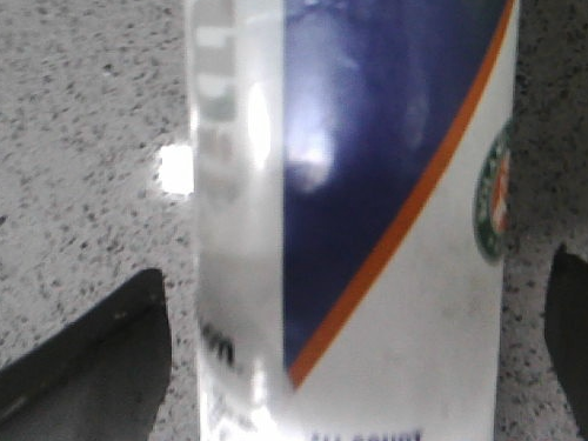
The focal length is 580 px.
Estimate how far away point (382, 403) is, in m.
0.091
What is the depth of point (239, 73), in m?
0.084
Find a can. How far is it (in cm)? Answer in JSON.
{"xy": [352, 4], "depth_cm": 8.0}
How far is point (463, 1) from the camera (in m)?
0.084
